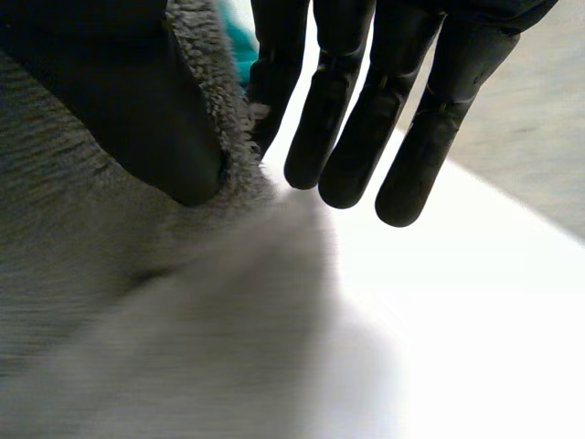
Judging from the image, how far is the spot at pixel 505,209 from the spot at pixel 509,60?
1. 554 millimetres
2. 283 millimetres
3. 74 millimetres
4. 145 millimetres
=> 2.
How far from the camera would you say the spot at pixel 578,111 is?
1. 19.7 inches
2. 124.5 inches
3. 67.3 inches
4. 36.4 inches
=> 1.
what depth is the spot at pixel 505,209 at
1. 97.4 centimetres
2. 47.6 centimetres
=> 2.
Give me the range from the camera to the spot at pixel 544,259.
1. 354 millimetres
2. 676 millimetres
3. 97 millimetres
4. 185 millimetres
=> 1.
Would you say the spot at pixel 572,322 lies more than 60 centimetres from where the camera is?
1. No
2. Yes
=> 1.
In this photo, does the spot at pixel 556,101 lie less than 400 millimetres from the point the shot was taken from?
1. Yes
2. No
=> 2.
